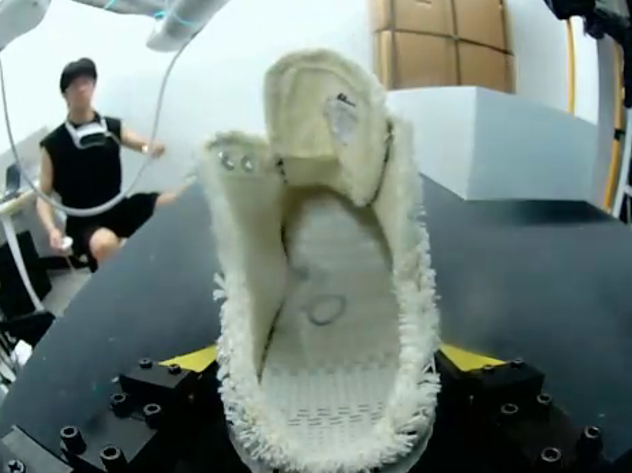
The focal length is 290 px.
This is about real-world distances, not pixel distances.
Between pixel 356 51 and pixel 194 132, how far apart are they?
0.958 metres

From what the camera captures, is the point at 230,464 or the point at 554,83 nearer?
the point at 230,464

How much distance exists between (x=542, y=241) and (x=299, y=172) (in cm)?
23.5

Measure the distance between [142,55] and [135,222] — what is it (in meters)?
0.987

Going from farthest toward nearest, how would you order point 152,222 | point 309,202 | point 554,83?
point 554,83 > point 152,222 > point 309,202

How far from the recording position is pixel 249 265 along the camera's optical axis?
112mm

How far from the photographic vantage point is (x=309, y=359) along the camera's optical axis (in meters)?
0.105

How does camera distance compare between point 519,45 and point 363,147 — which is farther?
point 519,45

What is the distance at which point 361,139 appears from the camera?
0.150 meters

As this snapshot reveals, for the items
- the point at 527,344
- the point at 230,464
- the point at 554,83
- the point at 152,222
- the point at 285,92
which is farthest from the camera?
the point at 554,83

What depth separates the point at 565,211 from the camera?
29.1 cm

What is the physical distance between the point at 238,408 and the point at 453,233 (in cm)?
23.5

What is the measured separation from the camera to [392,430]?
5.9 cm

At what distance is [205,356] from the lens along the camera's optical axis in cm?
9.3

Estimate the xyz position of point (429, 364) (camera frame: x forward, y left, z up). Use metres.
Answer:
(0.072, -0.032, -0.036)

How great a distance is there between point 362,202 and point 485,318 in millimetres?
101

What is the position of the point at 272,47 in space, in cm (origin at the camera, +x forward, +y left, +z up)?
(123.5, 23.5, 96.3)

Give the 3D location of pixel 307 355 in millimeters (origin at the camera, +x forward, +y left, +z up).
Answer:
(107, 4, -46)

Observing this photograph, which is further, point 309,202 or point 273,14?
point 273,14

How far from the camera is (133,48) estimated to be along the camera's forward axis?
3.778 feet

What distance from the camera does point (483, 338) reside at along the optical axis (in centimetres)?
12.8

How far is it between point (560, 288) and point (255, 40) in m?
1.567

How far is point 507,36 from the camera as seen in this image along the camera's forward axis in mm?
1072
